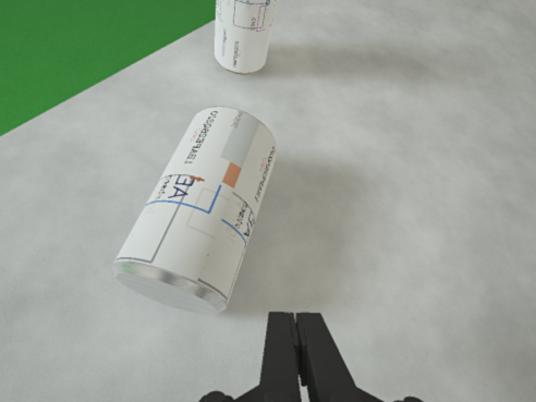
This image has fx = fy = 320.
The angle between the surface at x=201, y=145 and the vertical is 68°.
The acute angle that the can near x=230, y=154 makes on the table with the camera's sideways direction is 75°.
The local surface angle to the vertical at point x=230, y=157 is 77°.
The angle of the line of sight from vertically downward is 31°.
